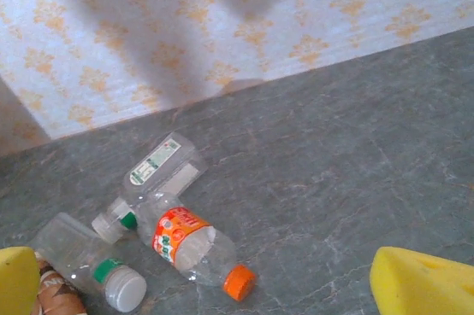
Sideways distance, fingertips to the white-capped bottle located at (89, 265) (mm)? 127 left
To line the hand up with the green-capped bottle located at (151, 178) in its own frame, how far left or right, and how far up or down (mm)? 65 left and 156 down
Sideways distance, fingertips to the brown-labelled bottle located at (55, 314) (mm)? 149 left
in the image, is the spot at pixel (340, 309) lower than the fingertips yes
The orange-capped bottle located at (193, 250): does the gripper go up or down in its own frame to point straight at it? down
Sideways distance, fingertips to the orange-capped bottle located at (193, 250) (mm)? 10 left
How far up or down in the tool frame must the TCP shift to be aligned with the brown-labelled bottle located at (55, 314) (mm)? 232 down
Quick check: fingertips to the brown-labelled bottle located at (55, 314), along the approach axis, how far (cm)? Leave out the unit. 15.1
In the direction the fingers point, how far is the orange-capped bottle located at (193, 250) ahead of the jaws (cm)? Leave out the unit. 18.4
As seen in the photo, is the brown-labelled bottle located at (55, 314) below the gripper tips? yes
